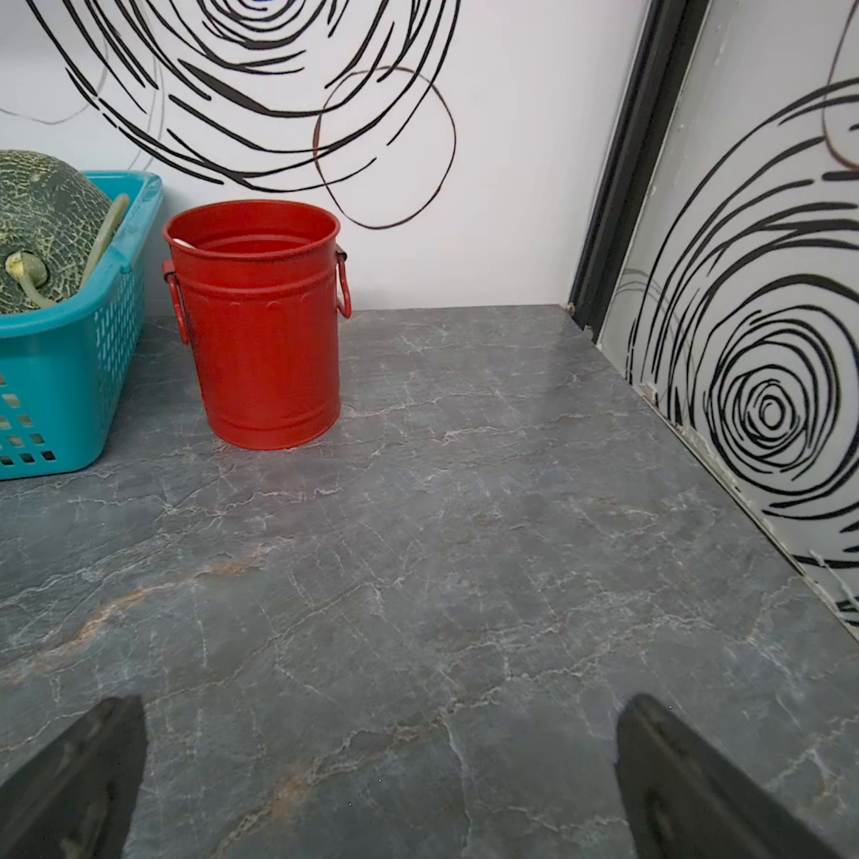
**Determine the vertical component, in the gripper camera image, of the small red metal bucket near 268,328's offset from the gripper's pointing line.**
19mm up.

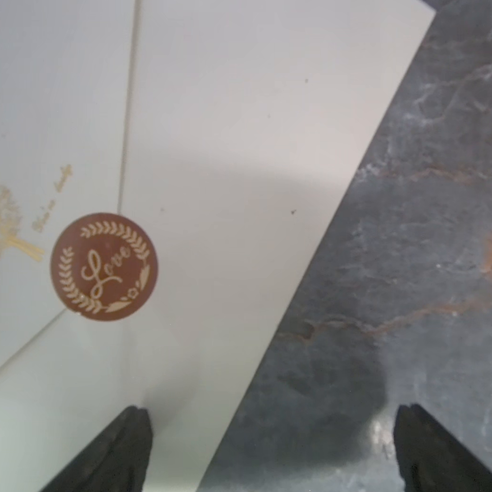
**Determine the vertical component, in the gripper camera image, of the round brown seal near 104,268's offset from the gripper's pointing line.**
39mm up.

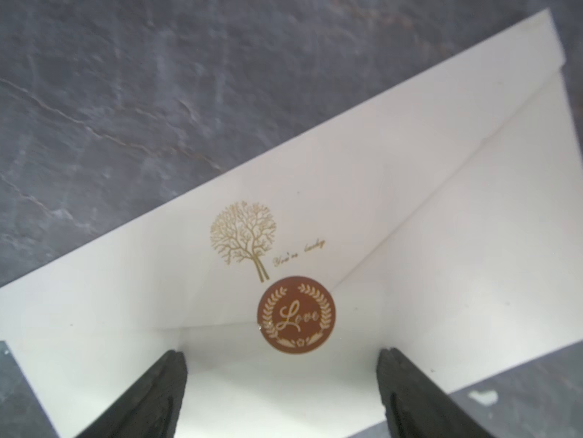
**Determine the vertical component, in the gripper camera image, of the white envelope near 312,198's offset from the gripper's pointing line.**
55mm up.

